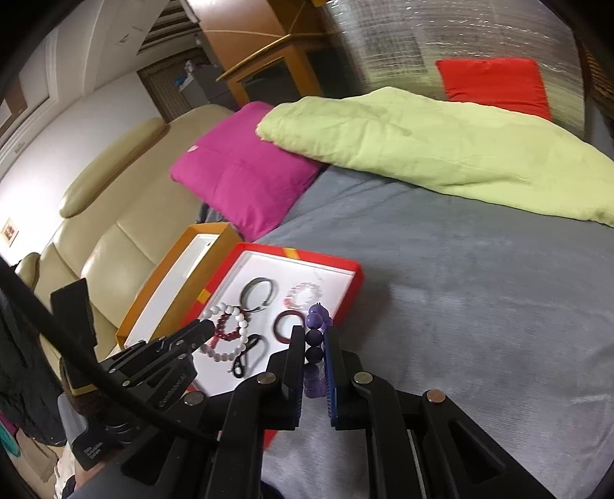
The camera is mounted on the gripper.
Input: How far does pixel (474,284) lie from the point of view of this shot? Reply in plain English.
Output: From the viewpoint of this photo, pixel (474,284) is 24.2 centimeters away.
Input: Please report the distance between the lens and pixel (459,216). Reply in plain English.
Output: The z-distance from the camera to pixel (459,216) is 31.5 centimeters.
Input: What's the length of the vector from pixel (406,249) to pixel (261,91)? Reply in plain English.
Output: As the crow flies, pixel (406,249) to pixel (261,91) is 94.0 centimeters.
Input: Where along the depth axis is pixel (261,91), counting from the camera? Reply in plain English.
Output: Relative to the camera, pixel (261,91) sits at a depth of 78.2 centimeters.
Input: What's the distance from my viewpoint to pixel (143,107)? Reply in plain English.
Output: The z-distance from the camera to pixel (143,107) is 244.2 centimeters.
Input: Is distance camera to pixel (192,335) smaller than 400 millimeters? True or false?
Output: True
